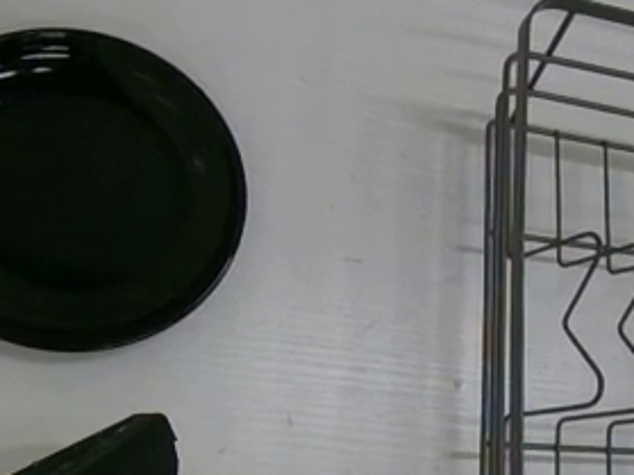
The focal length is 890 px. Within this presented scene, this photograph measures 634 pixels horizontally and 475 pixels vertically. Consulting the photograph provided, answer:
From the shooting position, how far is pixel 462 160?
488 millimetres

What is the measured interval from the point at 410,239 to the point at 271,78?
0.356ft

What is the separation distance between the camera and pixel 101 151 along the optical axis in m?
0.440

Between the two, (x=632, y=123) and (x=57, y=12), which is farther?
(x=632, y=123)

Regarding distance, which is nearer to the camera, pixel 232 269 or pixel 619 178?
pixel 232 269

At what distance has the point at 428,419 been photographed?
0.442 metres

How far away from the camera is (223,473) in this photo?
41.5cm

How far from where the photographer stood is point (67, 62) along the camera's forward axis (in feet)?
1.456

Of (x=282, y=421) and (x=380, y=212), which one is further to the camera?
(x=380, y=212)

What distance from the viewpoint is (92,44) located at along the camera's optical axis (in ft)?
1.465

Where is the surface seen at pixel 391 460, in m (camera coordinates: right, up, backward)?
(0.037, -0.110, -0.433)

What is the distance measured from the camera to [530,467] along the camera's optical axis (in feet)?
1.468

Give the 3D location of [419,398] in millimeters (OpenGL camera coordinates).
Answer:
(52, -82, -445)

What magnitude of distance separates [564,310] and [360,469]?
0.145 m

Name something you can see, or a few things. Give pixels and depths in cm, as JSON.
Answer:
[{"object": "black plate", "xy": [62, 187], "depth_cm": 43.2}]

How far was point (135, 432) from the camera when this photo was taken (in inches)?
5.40

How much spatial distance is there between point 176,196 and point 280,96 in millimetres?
79

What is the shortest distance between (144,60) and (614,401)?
0.978ft
